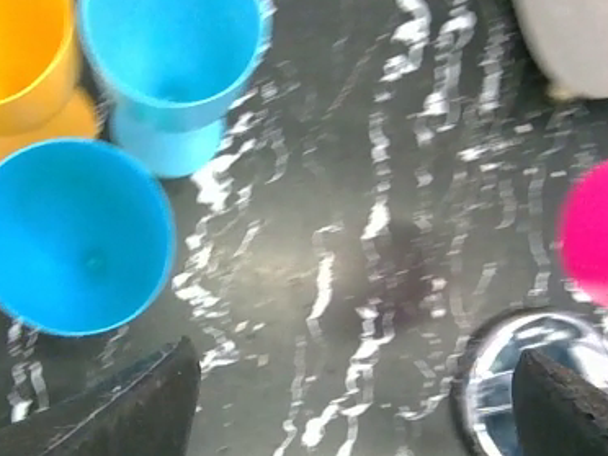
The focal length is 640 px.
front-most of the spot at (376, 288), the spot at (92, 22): spot at (92, 22)
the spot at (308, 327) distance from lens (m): 0.463
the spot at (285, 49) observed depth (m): 0.492
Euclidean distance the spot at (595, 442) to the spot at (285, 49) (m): 0.438
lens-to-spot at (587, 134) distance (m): 0.540
